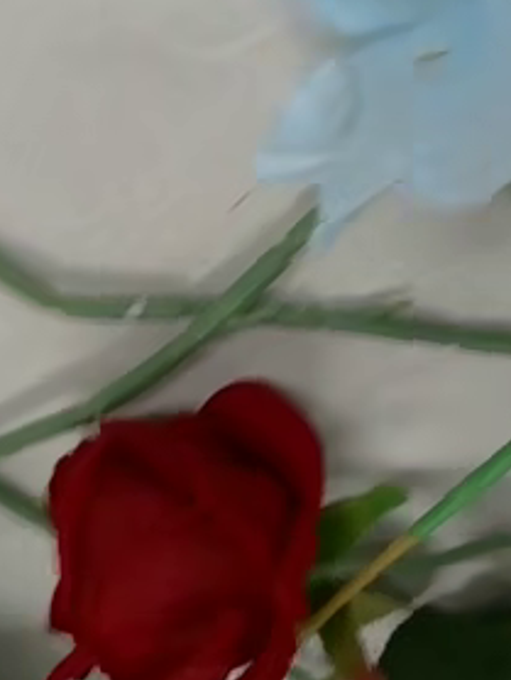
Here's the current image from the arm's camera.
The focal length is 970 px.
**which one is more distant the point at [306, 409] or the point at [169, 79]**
point at [306, 409]

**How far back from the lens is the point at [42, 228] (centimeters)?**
23.8

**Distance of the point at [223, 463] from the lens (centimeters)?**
22.3

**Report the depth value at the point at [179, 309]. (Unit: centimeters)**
24.3

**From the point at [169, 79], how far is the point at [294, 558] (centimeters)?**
10.9

